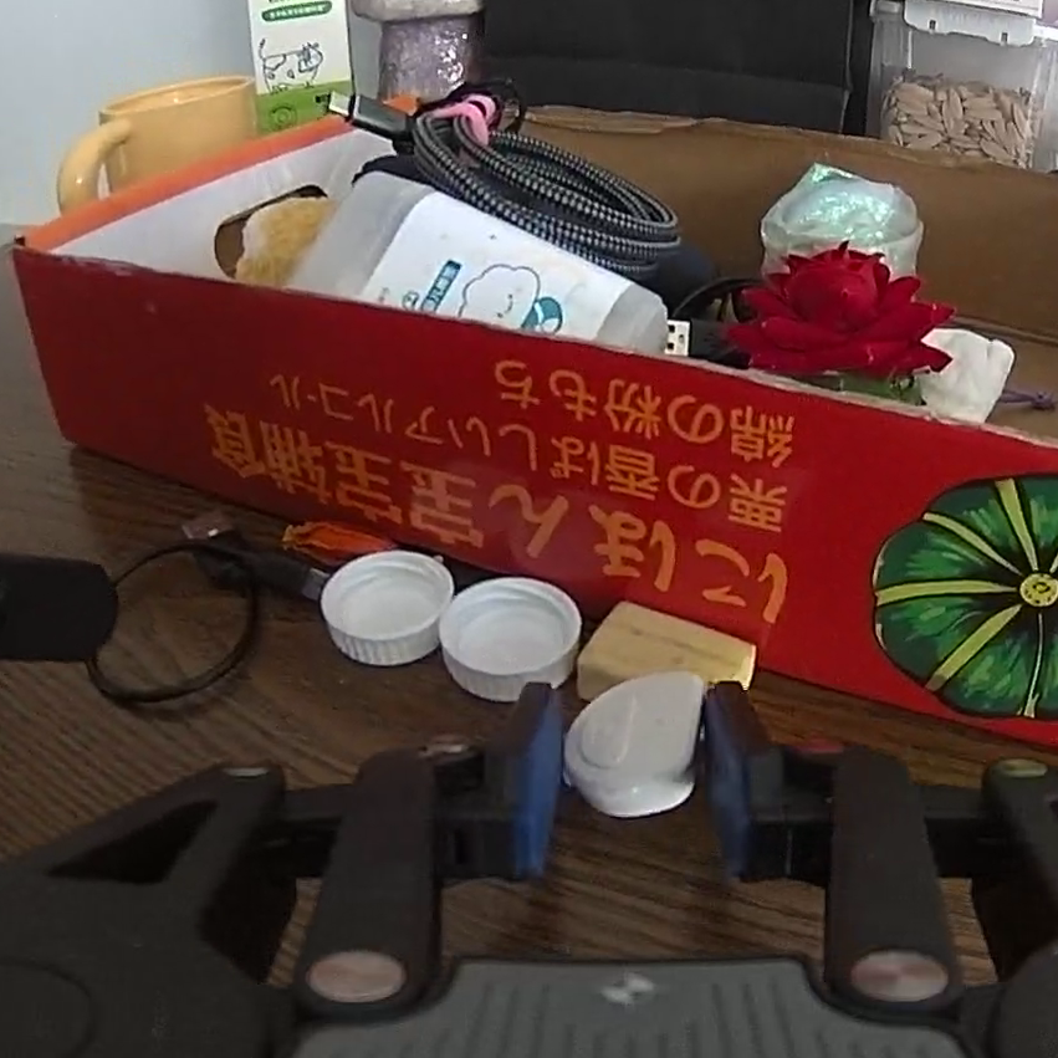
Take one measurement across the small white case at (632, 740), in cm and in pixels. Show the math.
Physical span ≈ 2.4 cm
Opposite edges: (622, 818), (641, 675)
Apparent span = sqrt((641 - 622)^2 + (818 - 675)^2) = 144 px
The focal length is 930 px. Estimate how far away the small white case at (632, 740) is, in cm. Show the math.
Depth = focal length * physical span / apparent span = 930 * 2.4 / 144 = 15.5 cm
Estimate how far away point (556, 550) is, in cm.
20.0
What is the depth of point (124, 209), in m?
0.268
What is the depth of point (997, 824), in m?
0.081
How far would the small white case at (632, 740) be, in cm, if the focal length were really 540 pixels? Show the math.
Depth = focal length * physical span / apparent span = 540 * 2.4 / 144 = 9.0 cm
